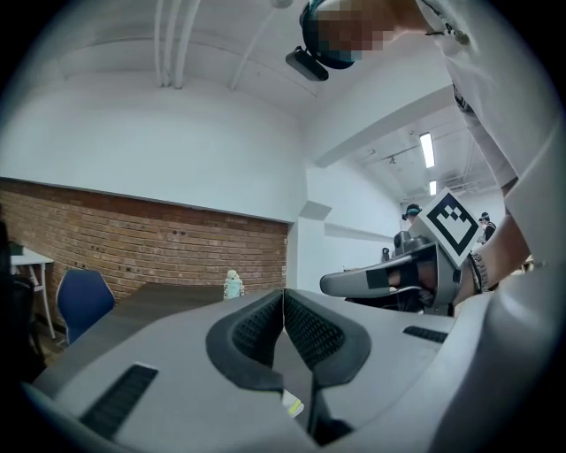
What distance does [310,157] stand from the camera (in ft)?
6.931

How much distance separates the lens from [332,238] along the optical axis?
91.61 inches

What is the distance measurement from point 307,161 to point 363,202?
69.43 inches

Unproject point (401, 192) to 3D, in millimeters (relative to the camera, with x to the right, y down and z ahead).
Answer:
(4301, -1072, 3880)

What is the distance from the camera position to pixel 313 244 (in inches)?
71.66

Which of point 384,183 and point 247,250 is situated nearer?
point 247,250

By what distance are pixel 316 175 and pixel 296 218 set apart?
75.1 cm

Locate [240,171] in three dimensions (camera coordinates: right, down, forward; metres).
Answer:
(-0.505, -0.613, 1.525)

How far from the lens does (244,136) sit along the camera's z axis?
5.336 ft

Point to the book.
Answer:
[294,405]

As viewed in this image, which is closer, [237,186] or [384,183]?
[237,186]

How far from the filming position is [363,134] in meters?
1.347

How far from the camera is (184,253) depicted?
1191mm

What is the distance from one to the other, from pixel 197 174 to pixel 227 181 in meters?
0.339

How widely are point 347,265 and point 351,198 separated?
1373 millimetres

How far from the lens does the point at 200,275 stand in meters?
1.228

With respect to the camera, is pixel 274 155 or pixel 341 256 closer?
pixel 274 155

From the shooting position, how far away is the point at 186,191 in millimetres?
1183
